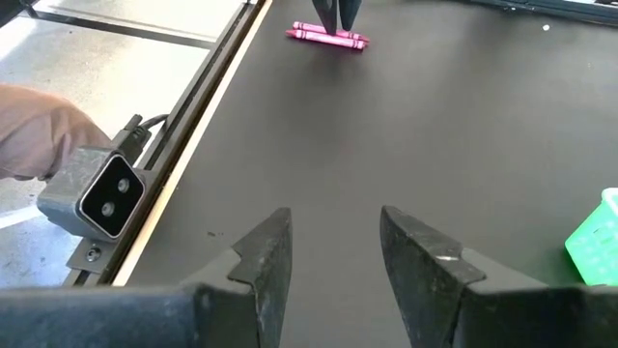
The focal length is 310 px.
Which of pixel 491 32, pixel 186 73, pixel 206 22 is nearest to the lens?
pixel 491 32

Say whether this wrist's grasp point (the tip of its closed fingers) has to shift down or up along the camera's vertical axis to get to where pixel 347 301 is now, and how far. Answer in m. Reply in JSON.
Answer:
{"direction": "down", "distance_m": 0.063}

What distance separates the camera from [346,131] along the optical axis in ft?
0.94

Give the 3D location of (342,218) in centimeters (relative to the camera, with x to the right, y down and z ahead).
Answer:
(2.5, 3.3, 23.5)

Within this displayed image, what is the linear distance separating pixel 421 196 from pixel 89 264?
0.784 ft

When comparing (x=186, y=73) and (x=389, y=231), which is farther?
(x=186, y=73)

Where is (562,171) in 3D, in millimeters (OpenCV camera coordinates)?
(225, -2, 276)

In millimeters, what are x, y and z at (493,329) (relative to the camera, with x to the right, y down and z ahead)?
(31, 26, 52)

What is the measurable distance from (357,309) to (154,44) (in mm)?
1720

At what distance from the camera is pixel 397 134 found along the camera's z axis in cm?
28.9

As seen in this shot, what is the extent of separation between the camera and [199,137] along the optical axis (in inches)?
10.77

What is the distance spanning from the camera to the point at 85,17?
1.62 metres

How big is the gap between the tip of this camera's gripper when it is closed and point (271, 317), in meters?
0.04

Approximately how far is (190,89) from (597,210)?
329mm

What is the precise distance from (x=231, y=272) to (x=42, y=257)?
121.7 cm

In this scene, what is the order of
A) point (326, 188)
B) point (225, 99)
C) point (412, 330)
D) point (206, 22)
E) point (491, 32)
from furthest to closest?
point (206, 22)
point (491, 32)
point (225, 99)
point (326, 188)
point (412, 330)

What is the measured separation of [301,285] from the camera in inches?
8.07

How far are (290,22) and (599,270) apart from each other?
373 millimetres

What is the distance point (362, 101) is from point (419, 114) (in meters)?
0.06

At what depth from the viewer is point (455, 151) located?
0.923 feet

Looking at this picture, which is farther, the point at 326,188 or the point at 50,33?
the point at 50,33

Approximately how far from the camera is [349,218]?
0.773 ft

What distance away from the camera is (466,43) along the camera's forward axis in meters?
0.38

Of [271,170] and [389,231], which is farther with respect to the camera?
[271,170]

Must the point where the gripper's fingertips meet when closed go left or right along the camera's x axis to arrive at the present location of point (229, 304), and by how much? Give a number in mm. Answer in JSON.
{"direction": "left", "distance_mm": 22}

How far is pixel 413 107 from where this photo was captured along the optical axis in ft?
1.02

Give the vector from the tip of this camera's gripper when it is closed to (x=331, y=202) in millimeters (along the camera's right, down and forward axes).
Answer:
(7, 3, 133)
